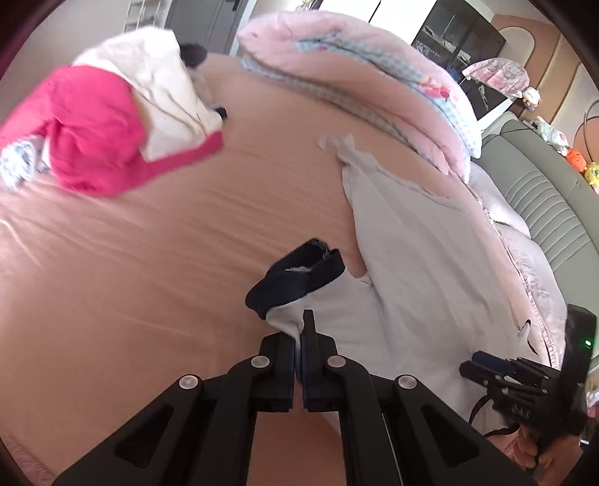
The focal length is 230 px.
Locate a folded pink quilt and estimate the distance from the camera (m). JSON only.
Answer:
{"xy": [374, 79], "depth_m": 0.504}

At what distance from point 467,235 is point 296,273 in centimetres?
43.8

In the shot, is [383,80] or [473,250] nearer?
[473,250]

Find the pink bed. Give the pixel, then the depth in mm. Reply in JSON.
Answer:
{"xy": [131, 280], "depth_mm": 127}

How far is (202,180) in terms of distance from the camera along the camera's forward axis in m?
0.21

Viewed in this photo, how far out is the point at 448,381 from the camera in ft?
0.50

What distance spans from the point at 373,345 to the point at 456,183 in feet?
2.67

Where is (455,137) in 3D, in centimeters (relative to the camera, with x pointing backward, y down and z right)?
(-55.4, -39.2, 52.8)

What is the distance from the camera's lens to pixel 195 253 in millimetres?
159

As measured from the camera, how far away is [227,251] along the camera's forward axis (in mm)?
171

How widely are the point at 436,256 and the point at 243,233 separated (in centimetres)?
26.1

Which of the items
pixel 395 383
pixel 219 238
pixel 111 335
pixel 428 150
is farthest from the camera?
pixel 428 150

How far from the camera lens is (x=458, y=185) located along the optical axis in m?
0.66

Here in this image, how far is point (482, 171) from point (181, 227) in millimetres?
1514

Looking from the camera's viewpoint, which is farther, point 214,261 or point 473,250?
point 473,250

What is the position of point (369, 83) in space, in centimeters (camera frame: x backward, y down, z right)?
(-51.4, -51.0, 21.7)

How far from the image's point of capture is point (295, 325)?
0.369ft

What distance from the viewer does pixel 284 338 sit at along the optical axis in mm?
96

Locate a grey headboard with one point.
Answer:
[543, 202]

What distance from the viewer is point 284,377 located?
2.92 inches
